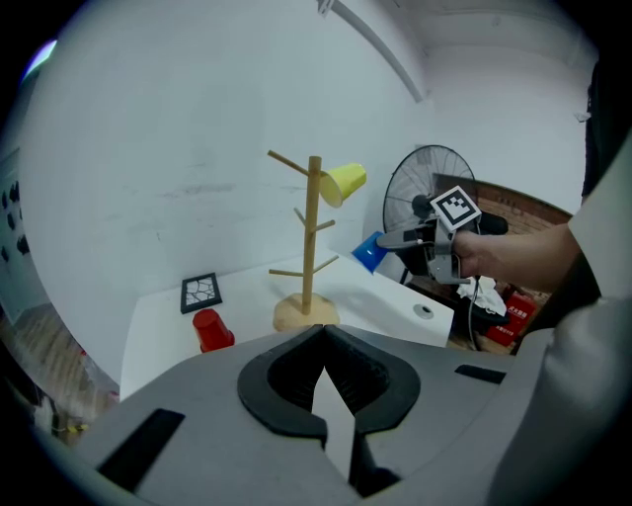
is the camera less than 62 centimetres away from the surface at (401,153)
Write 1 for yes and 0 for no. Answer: 0
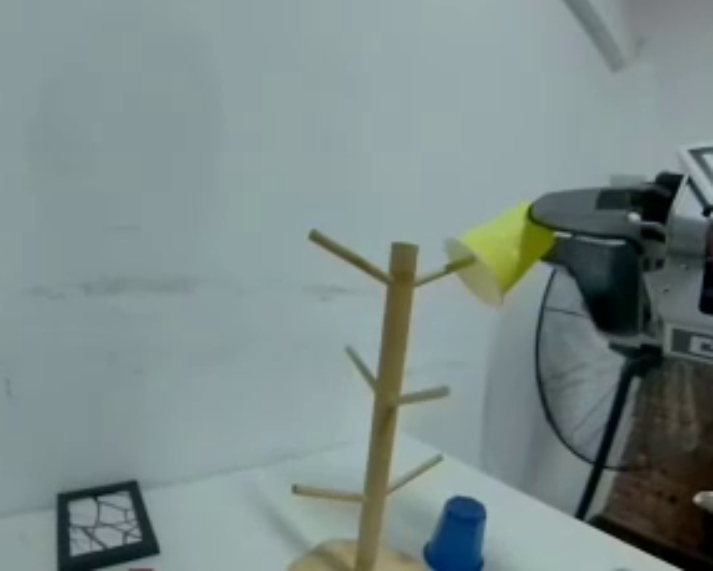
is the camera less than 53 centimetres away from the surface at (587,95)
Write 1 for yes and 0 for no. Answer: 0
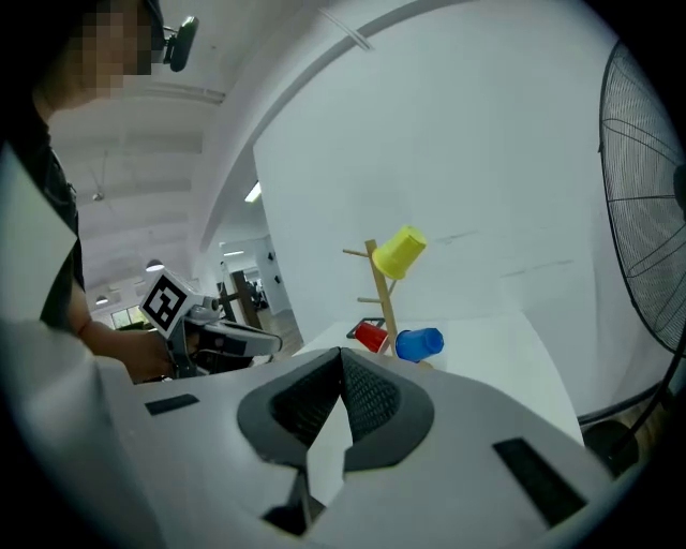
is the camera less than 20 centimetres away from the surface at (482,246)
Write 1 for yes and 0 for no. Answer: 0
